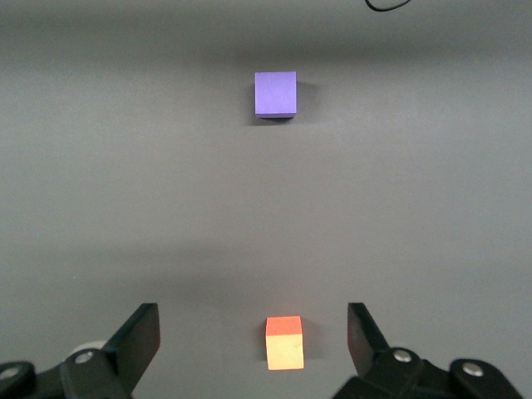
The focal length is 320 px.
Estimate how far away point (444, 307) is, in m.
0.570
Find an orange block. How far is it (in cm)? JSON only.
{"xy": [284, 342], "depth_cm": 52.5}
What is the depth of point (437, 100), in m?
0.521
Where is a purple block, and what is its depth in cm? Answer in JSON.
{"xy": [275, 94], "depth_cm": 47.4}
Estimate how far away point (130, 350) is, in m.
0.121
